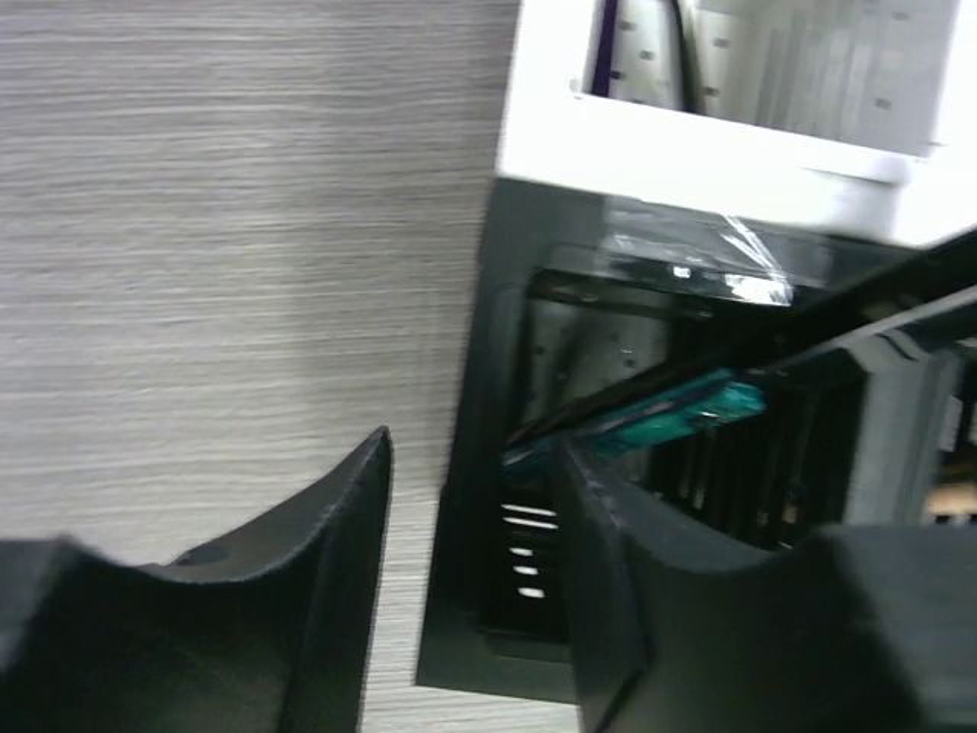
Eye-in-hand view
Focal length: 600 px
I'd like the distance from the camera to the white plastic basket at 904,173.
12cm
